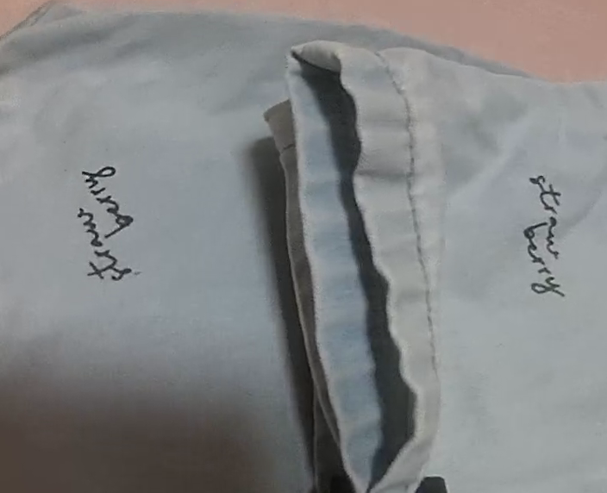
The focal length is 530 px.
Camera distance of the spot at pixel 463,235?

approx. 13.0 centimeters

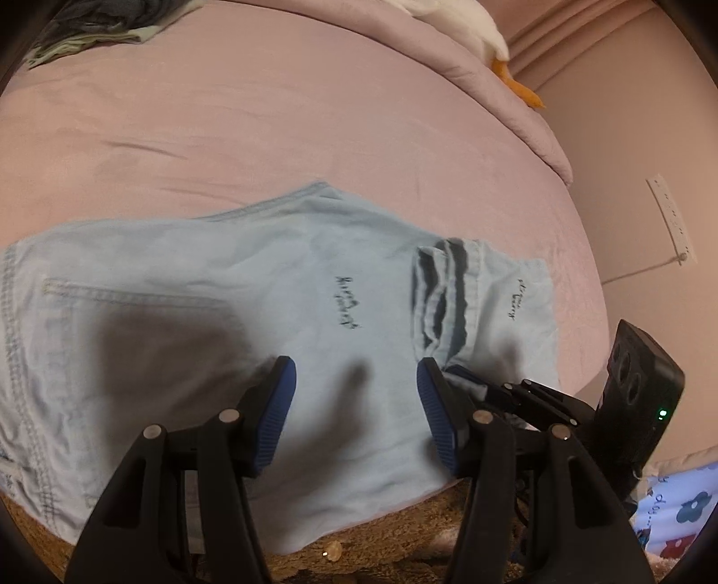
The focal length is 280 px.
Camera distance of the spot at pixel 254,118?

approx. 18.1 centimeters

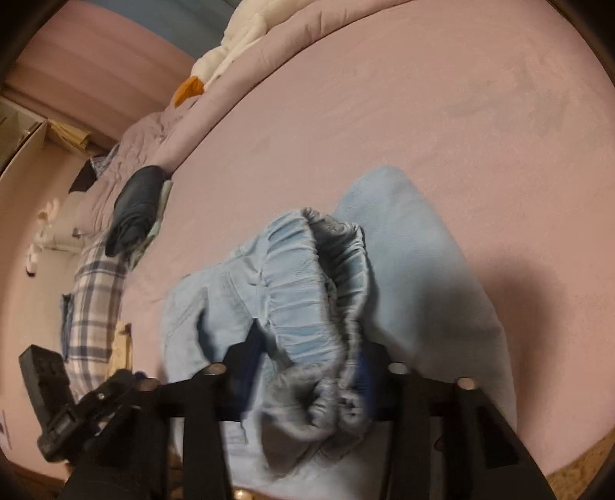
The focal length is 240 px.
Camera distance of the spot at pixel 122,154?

approx. 85.7 centimeters

